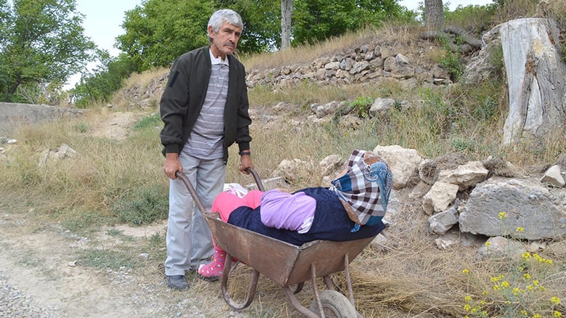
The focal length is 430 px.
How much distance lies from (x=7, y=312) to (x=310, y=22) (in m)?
22.3

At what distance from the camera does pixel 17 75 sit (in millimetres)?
25562

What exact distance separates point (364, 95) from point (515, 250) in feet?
18.1

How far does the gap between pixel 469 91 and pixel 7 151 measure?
7.83 meters

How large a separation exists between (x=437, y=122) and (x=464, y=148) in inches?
49.0

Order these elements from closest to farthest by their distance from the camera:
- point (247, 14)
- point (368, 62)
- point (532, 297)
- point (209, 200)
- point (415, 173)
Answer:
point (532, 297) < point (209, 200) < point (415, 173) < point (368, 62) < point (247, 14)

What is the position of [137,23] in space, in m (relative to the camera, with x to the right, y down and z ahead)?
(-11.35, -10.56, 33.19)

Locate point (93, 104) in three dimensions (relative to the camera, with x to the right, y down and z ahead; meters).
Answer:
(-7.90, -2.25, 17.70)

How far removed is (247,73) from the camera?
15086 mm

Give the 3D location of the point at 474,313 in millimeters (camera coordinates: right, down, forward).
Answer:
(1217, 978, 2697)

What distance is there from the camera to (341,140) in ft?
20.8

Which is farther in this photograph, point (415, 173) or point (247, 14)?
point (247, 14)

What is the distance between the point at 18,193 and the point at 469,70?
7469mm

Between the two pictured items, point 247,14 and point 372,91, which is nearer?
point 372,91

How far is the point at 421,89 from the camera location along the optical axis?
305 inches

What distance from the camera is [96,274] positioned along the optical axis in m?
3.88

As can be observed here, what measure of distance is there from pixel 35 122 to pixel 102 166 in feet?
24.6

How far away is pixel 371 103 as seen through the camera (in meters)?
7.45

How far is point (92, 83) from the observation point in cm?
2891

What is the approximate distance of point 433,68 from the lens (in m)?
9.39

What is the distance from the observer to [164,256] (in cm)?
425

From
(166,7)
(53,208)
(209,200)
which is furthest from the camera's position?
(166,7)

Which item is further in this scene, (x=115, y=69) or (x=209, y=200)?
(x=115, y=69)
